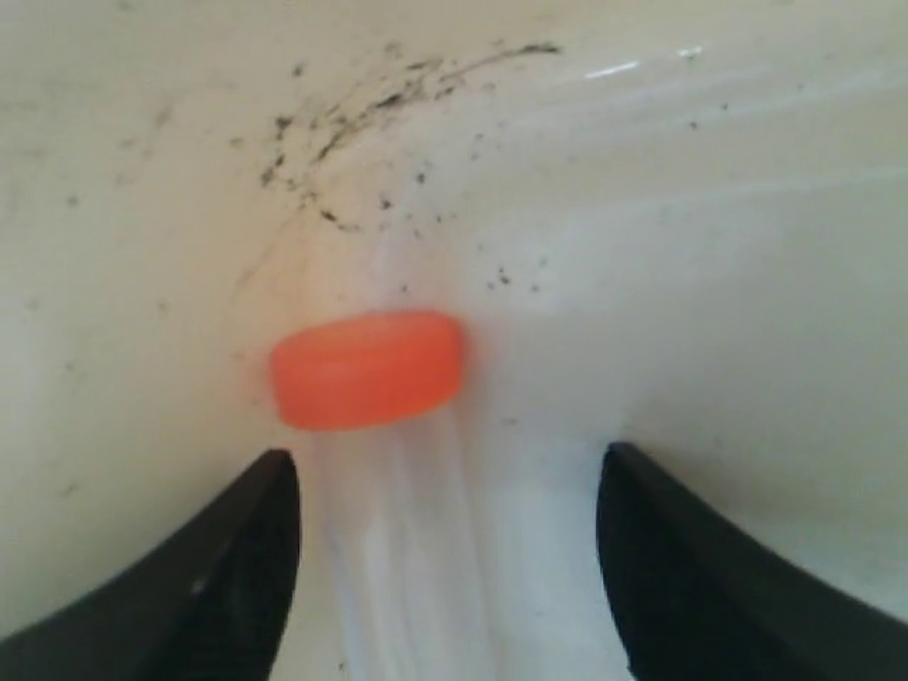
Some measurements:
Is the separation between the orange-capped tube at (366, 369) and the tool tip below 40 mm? Yes
